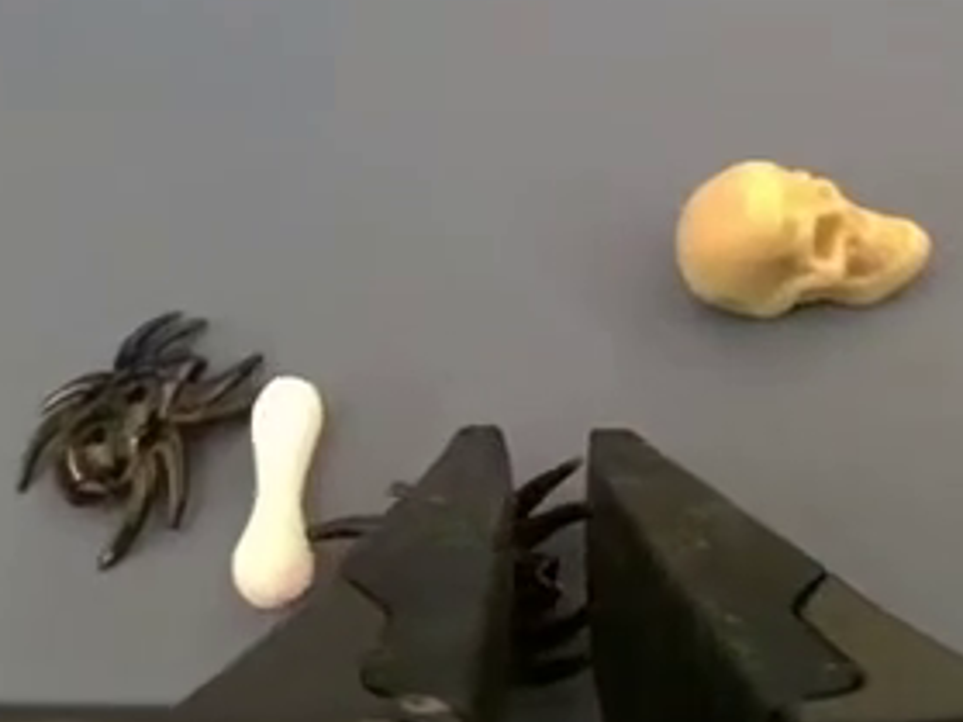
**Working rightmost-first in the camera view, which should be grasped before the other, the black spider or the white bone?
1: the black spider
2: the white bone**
2

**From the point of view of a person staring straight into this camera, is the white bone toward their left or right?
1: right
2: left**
1

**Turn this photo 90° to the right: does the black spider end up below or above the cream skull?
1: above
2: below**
1

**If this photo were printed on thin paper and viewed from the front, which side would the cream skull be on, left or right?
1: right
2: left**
1

